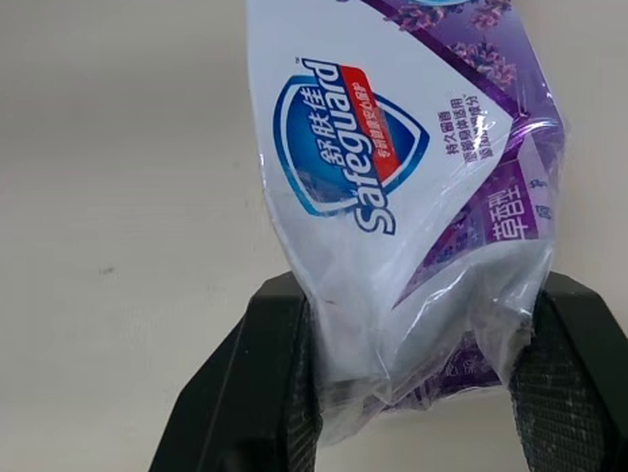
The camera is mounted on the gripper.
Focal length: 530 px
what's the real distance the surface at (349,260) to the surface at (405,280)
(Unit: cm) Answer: approx. 0.9 cm
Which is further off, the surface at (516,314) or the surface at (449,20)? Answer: the surface at (449,20)
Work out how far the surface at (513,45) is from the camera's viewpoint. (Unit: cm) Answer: approx. 10.3 cm
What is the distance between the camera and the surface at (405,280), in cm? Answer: approx. 7.9 cm
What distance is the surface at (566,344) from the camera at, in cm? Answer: approx. 6.7 cm
